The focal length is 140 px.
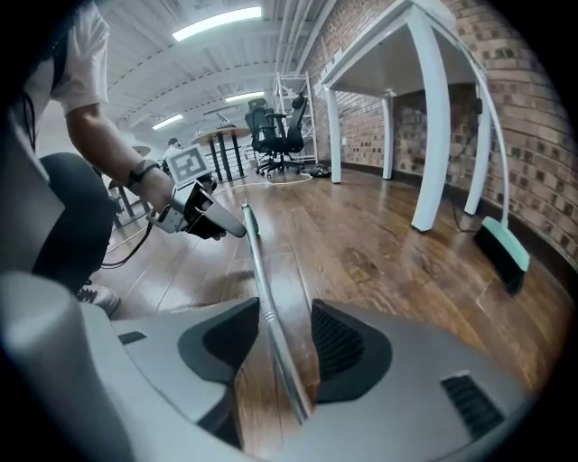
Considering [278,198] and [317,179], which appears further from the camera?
[317,179]

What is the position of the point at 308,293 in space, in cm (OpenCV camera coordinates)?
(3.6, 11.3, 22.9)

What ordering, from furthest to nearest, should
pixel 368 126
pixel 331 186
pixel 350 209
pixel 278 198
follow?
pixel 368 126, pixel 331 186, pixel 278 198, pixel 350 209

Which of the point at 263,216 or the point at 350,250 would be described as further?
the point at 263,216

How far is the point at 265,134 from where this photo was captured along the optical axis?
1.785m

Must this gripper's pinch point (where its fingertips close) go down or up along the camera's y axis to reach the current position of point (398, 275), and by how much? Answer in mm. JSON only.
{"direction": "down", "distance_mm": 38}

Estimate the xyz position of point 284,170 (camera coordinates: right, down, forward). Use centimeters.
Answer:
(-5.3, -87.6, 188.1)

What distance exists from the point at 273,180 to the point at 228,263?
1125 mm

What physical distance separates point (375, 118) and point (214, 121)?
6.404 m

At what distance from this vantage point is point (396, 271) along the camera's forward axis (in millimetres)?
234

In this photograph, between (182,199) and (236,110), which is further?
(236,110)

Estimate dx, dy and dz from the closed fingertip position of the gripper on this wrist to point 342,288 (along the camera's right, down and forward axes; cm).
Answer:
(10.6, 5.2, 12.1)

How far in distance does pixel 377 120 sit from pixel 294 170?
3.794 ft

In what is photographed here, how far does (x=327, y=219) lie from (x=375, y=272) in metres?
0.257

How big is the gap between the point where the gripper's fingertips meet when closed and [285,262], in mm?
203

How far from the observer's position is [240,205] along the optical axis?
29.64 inches

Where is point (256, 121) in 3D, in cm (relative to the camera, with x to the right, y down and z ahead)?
(-50.0, -169.0, 172.3)

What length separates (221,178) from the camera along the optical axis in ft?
6.726

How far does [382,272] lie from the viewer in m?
0.240

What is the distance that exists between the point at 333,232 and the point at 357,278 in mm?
177

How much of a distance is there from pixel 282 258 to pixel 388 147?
1.167m

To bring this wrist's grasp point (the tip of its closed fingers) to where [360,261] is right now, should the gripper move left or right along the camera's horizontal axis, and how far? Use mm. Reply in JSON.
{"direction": "right", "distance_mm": 168}

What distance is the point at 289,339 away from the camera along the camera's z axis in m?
0.163

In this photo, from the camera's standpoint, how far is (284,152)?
1.651m

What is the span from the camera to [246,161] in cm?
483.5

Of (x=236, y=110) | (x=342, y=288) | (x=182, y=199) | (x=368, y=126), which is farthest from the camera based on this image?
(x=236, y=110)

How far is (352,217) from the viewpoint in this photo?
46.3cm
